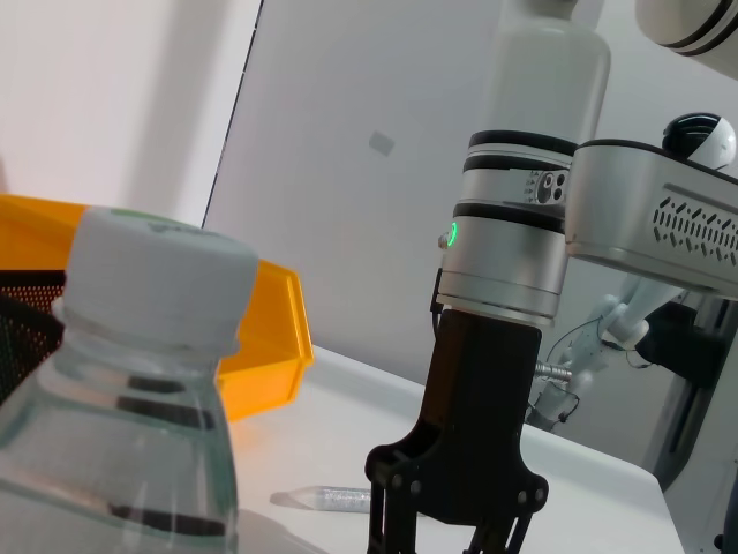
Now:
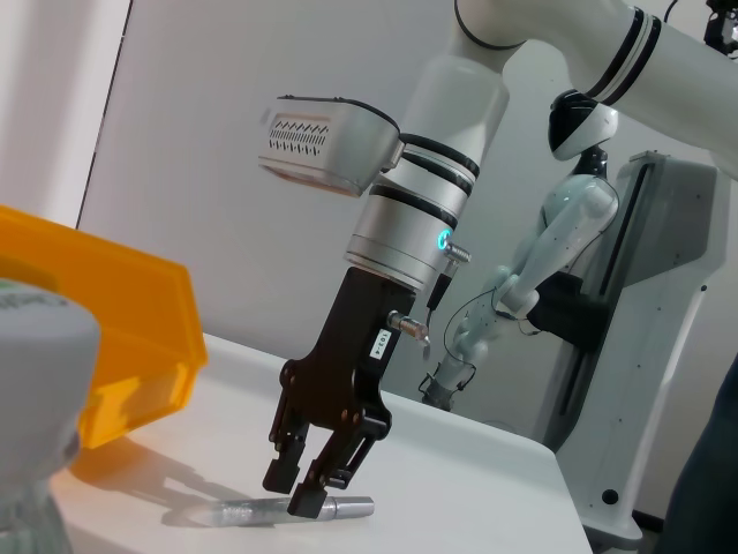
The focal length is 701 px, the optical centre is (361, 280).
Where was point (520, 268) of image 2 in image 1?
[629, 297]
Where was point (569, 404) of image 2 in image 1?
[679, 442]
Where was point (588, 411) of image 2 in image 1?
[701, 450]
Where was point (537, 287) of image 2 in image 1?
[647, 318]
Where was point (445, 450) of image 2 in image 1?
[541, 466]
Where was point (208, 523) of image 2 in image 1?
[311, 505]
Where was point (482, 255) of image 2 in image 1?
[588, 283]
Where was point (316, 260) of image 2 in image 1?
[417, 276]
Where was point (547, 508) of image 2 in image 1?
[645, 528]
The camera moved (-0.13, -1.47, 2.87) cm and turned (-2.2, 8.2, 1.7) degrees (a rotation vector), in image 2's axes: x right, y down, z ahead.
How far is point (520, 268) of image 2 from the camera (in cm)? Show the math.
Match in image 1: (629, 297)
Lens distortion: small
Corrected for the turn = (629, 297) rotated by (2.2, -8.2, -1.7) degrees = (519, 264)
Disparity in y = 264 - 268 = -4 px, too small to triangulate
Depth by eye ≈ 202.0 cm
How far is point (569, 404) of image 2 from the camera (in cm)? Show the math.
Match in image 1: (679, 442)
Lens distortion: small
Corrected for the turn = (679, 442) rotated by (2.2, -8.2, -1.7) degrees = (567, 399)
Disparity in y = 399 - 404 = -5 px, too small to triangulate
Depth by eye ≈ 199.5 cm
